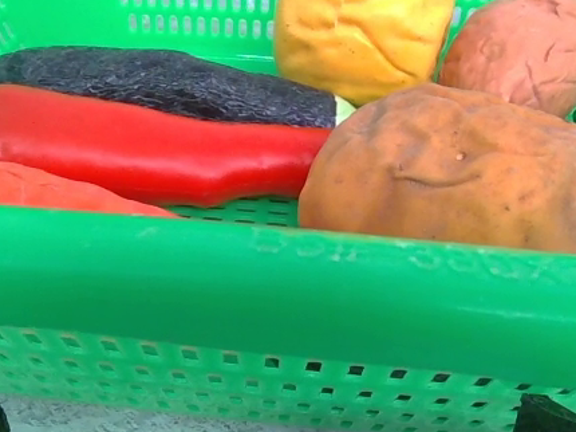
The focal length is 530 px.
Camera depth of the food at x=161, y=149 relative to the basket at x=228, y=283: farther.
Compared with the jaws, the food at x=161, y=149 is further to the left in the image.
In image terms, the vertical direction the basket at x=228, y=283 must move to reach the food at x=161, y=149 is up.
